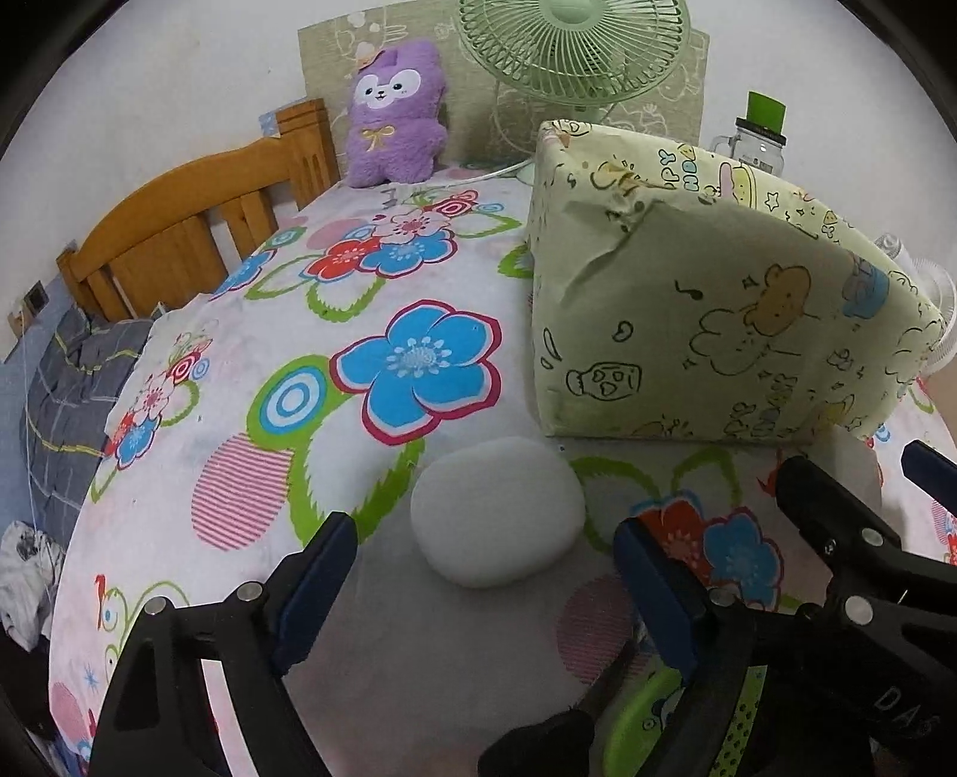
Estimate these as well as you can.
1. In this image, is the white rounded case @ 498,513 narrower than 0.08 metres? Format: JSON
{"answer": true}
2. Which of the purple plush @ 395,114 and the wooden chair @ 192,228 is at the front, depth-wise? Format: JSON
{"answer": "purple plush"}
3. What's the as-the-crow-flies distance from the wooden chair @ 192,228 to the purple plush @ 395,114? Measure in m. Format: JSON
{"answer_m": 0.466}
